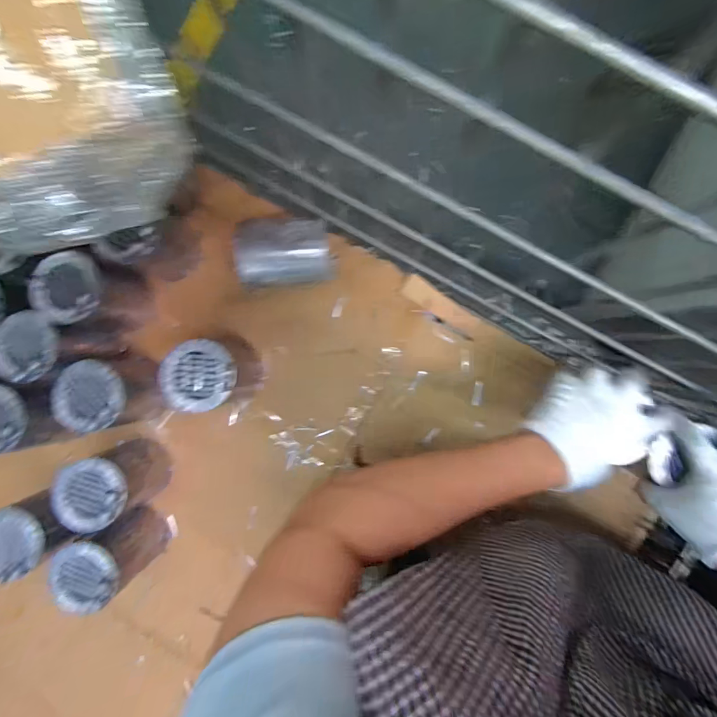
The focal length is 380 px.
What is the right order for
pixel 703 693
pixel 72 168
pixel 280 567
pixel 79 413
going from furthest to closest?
pixel 79 413 → pixel 703 693 → pixel 280 567 → pixel 72 168

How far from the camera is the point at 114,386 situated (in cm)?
46.5

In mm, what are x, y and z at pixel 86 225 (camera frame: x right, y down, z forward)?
(-70, -34, 97)

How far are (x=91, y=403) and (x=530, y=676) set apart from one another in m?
0.517

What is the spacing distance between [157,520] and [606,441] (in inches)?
23.07

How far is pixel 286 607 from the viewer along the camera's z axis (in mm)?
246

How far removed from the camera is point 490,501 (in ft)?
1.117

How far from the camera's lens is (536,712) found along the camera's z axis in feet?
0.786

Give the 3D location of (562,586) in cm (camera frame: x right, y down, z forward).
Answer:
(19.0, 21.2, 35.1)

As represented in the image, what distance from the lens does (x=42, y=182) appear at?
8.7cm

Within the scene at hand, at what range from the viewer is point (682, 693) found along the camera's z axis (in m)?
0.352

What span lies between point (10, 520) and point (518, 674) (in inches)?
22.40

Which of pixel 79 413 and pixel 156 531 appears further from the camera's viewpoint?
pixel 156 531

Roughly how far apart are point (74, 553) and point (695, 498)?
27.67 inches

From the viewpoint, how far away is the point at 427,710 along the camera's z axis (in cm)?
20.7

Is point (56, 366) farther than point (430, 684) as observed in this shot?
Yes

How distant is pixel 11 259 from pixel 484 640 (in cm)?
65.5

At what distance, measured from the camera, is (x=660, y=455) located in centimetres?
43.0

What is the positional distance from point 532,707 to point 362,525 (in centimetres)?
15.1

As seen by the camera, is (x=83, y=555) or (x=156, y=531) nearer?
(x=83, y=555)

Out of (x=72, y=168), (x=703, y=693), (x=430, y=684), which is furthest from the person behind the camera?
(x=703, y=693)

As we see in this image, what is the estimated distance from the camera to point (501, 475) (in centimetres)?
37.5

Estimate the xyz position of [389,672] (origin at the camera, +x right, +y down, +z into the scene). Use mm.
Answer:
(17, 175, 211)
